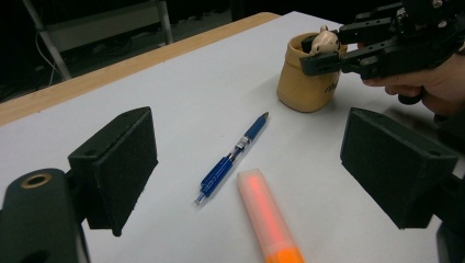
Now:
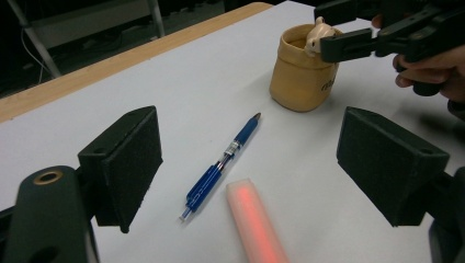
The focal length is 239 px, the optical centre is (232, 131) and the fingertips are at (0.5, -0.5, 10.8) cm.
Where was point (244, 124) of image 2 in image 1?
[253, 121]
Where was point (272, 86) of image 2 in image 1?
[279, 88]
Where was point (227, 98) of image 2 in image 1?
[237, 98]
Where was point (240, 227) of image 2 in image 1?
[250, 210]
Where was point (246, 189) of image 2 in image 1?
[255, 177]
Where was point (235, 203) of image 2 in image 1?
[245, 190]
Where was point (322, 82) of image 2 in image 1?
[326, 85]
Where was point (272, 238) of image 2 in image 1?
[279, 220]
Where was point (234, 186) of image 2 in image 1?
[244, 175]
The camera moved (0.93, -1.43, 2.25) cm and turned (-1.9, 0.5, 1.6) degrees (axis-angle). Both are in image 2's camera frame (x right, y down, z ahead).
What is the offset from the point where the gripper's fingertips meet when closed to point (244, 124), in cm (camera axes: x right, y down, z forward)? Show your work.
In image 1: (253, 121)
Lens distortion: small
Corrected for the turn = (253, 121) rotated by (1.9, -0.5, -1.6) degrees = (251, 113)
Disparity in y = 113 - 124 = -11 px
Pixels from centre = 113 - 131 = -18 px
Depth = (focal length * move down - pixels from centre * move ahead) / disparity = (239 * (-1.43) - (-18) * 2.25) / (-11) = (-341.77 - (-40.5)) / (-11) = -301.27 / (-11) = 27.4 cm
Right of the camera = (x - centre x) * depth / focal length = (244 - 232) * 27.4 / 239 = 1.4 cm
Down from the camera = (y - centre y) * depth / focal length = (124 - 131) * 27.4 / 239 = -0.8 cm
From the fingertips = (right, down, depth) - fingertips = (1.4, -0.8, 27.4) - (0.5, -0.5, 10.8) = (0.9, -0.3, 16.6) cm
Between the fingers? no
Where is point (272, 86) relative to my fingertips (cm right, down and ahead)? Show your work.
In image 1: (279, 88)
Lens distortion: small
Corrected for the turn = (279, 88) rotated by (1.9, -0.5, -1.6) degrees = (276, 79)
Disparity in y = 79 - 86 = -7 px, too small to triangulate
Depth: about 29.8 cm
Right of the camera = (x - centre x) * depth / focal length = (272 - 232) * 29.8 / 239 = 5.0 cm
Down from the camera = (y - centre y) * depth / focal length = (86 - 131) * 29.8 / 239 = -5.6 cm
From the fingertips = (right, down, depth) - fingertips = (5.0, -5.6, 29.8) - (0.5, -0.5, 10.8) = (4.5, -5.1, 19.0) cm
Between the fingers? no
